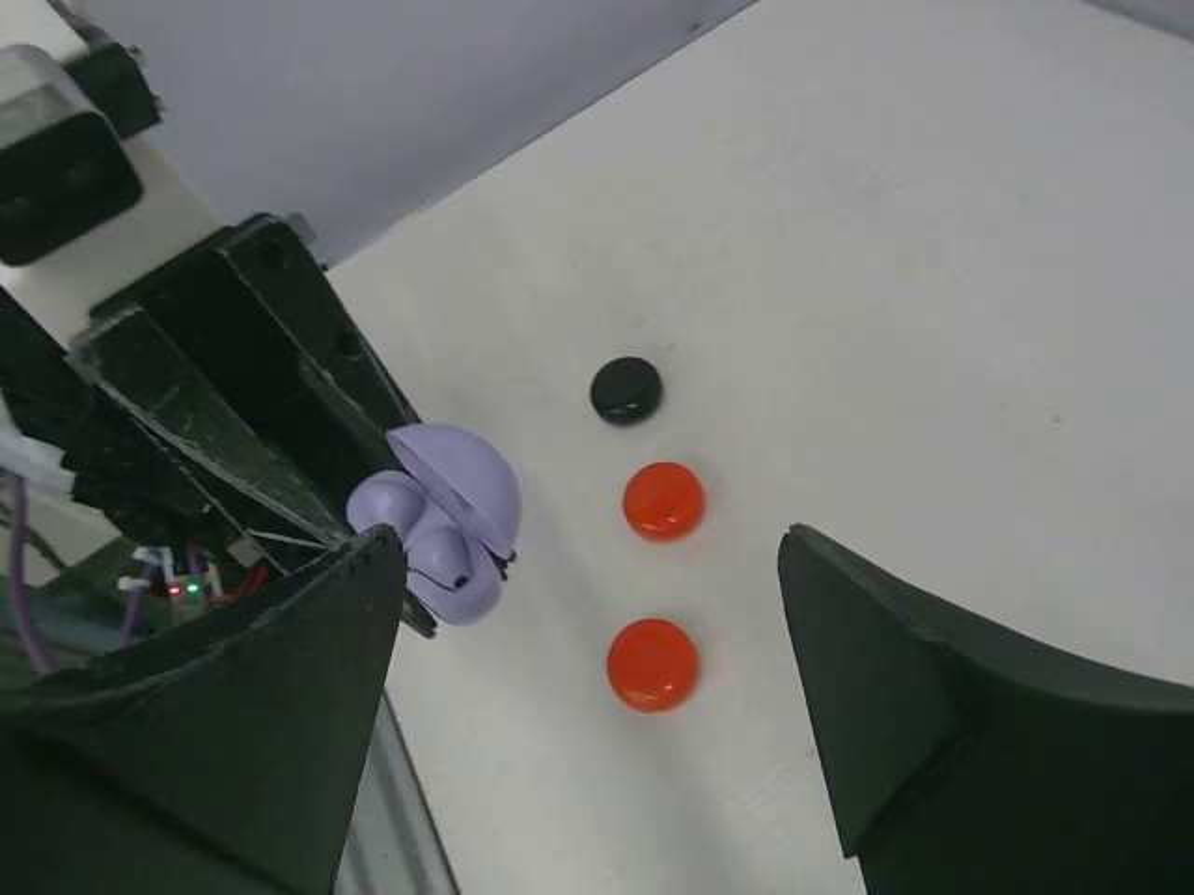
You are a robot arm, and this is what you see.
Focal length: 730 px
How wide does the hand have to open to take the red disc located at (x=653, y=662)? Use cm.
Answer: 5 cm
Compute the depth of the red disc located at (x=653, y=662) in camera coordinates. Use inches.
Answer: 15 in
